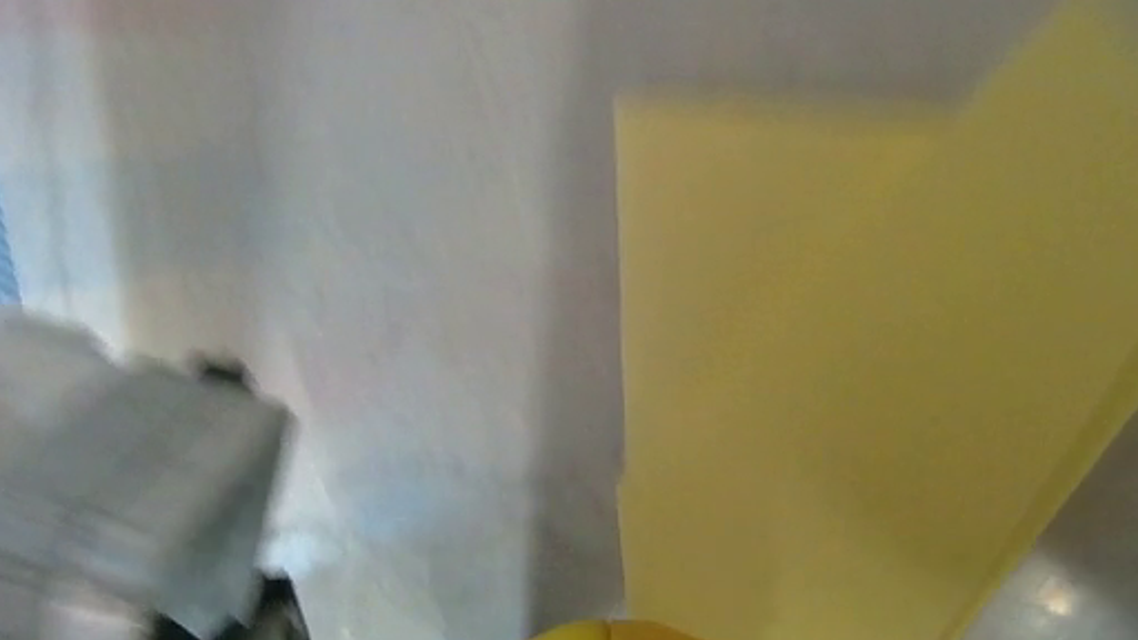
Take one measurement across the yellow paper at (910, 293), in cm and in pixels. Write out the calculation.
Physical span ≈ 5.0 cm
Endpoints: (758, 175), (1103, 443)
Apparent span = sqrt((1103 - 758)^2 + (443 - 175)^2) = 437 px
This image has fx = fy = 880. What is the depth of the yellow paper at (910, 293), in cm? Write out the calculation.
Distance = focal length * physical span / apparent span = 880 * 5.0 / 437 = 10.1 cm
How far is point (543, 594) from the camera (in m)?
0.173
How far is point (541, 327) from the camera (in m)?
0.153
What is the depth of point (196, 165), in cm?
25.9
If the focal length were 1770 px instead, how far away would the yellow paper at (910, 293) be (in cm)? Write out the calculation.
Distance = focal length * physical span / apparent span = 1770 * 5.0 / 437 = 20.3 cm
